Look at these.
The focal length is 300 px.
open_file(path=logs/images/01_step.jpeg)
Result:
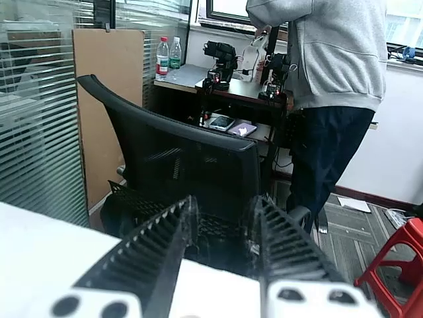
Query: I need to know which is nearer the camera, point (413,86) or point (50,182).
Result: point (50,182)
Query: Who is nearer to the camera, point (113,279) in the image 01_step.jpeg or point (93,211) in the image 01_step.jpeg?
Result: point (113,279) in the image 01_step.jpeg
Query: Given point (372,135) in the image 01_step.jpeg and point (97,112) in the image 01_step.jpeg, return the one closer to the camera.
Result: point (97,112) in the image 01_step.jpeg
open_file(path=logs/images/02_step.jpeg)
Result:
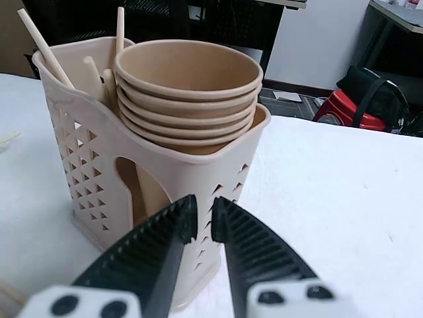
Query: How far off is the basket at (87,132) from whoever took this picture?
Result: 0.18 metres
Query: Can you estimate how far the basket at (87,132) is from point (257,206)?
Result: 0.21 metres
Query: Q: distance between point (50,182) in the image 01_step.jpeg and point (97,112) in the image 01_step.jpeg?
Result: 0.30 metres
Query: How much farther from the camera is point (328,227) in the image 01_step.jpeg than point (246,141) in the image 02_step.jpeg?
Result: 1.51 metres
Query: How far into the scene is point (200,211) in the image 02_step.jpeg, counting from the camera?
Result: 0.16 metres
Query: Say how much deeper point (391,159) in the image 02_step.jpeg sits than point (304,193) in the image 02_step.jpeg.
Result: 0.08 metres
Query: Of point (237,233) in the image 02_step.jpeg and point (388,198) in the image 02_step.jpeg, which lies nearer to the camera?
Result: point (237,233) in the image 02_step.jpeg
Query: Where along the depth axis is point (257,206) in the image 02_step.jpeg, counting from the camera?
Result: 0.33 metres
